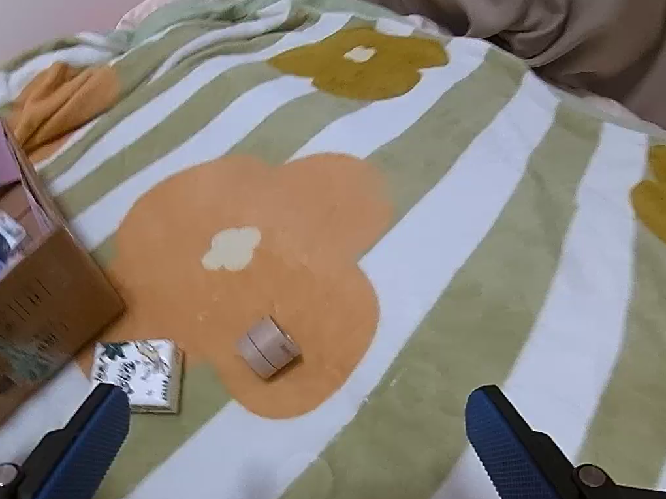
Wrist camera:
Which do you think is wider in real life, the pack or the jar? pack
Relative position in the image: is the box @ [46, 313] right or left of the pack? left
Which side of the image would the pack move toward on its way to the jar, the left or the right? right
